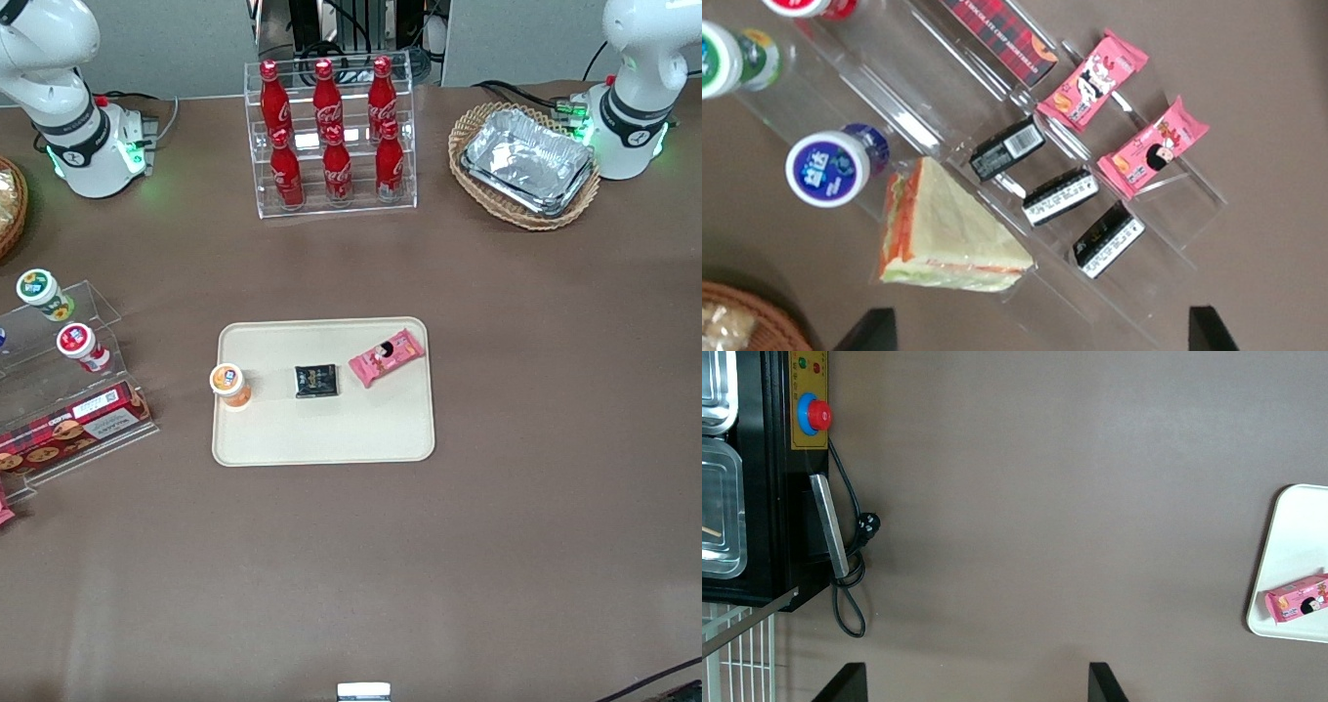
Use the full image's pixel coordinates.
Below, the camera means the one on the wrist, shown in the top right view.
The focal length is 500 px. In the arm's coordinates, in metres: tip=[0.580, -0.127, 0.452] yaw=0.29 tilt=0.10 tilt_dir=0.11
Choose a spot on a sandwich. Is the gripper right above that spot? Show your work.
Sandwich: pixel (950, 237)
Going straight down, the gripper lands at: (1035, 149)
Gap right in the picture ≈ -0.068 m
Gap up in the picture ≈ -0.053 m
Picture right, in the arm's axes = (cos(yaw), sin(yaw)) = (cos(0.29), sin(0.29)) = (0.958, 0.286)
Picture up, in the arm's axes = (-sin(yaw), cos(yaw)) = (-0.286, 0.958)
Move = gap right · picture right + gap up · picture up = -0.068 · (0.958, 0.286) + (-0.053) · (-0.286, 0.958) = (-0.050, -0.070) m
New position = tip + move = (0.580, -0.127) + (-0.050, -0.070) = (0.530, -0.197) m
Length of the move = √((-0.050)² + (-0.070)²) = 0.086 m
Lined up (within 0.02 m)? 0.086 ≥ 0.02, so no
